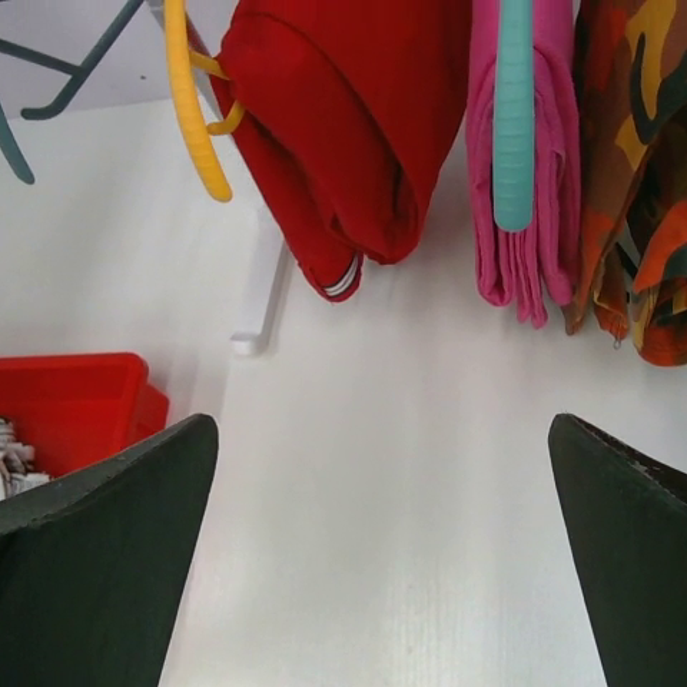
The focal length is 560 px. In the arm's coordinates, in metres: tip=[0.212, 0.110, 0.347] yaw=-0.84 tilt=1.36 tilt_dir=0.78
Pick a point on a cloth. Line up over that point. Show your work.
Cloth: pixel (352, 86)
Where the gripper would land: (473, 567)
Gap right in the image ≈ -0.035 m
Gap up in the image ≈ 0.234 m
Image right, in the arm's axes = (cos(yaw), sin(yaw)) = (cos(-0.84), sin(-0.84)) = (0.667, -0.745)
Image up, in the arm's axes = (-sin(yaw), cos(yaw)) = (0.745, 0.667)
Move = gap right · image right + gap up · image up = -0.035 · (0.667, -0.745) + 0.234 · (0.745, 0.667) = (0.151, 0.182) m
Target = tip + move = (0.212, 0.110) + (0.151, 0.182) = (0.363, 0.292) m
Length of the move = √(0.151² + 0.182²) = 0.236 m
Lined up to begin with (within 0.02 m)? 0.236 ≥ 0.02, so no
